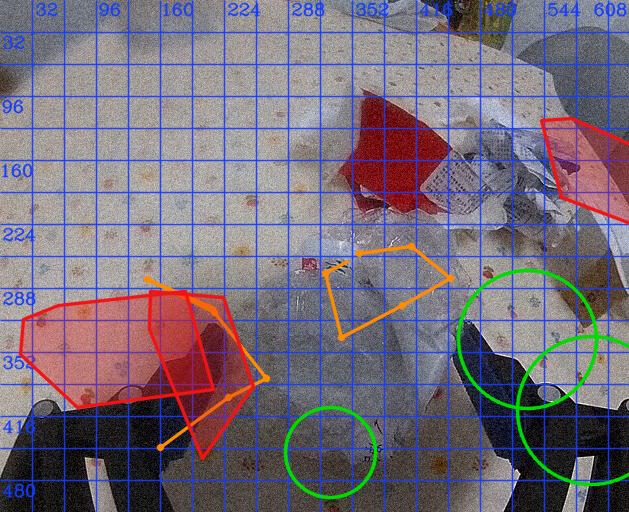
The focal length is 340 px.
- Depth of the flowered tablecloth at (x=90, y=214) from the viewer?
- 15.5 cm.
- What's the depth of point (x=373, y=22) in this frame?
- 38.6 cm.
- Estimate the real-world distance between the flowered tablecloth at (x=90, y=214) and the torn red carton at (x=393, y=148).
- 16.1 cm.
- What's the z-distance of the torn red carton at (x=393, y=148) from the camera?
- 14.6 cm.
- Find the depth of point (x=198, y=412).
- 8.9 cm.
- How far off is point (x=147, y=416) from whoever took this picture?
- 7.0 cm.
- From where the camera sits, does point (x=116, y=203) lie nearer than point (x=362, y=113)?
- No.
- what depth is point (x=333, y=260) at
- 11.3 cm.
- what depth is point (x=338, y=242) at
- 11.5 cm.
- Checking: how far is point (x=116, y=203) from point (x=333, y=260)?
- 12.8 cm.
